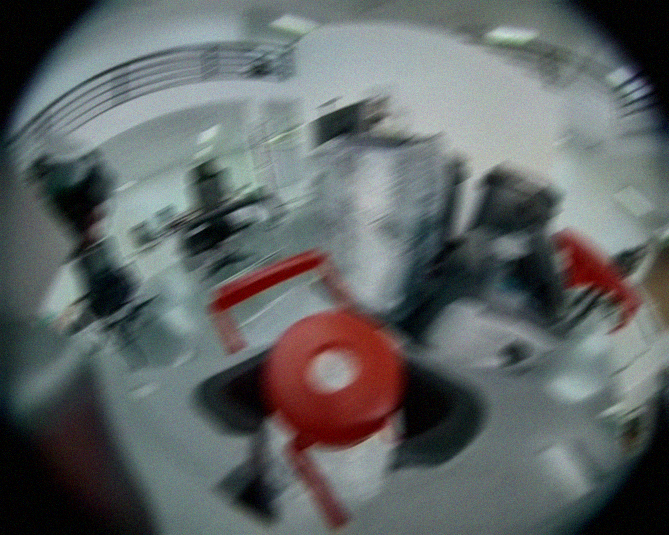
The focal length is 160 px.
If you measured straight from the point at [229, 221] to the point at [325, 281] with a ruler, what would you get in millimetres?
1237mm
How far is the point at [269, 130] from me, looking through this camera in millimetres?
4526mm
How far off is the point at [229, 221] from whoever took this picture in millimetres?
1435mm
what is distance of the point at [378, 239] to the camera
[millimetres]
651mm
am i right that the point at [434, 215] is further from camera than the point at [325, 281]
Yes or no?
no
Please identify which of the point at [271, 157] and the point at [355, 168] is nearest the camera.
the point at [355, 168]
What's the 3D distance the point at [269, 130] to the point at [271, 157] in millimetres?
3453mm
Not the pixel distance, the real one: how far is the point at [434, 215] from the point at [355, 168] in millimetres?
394mm
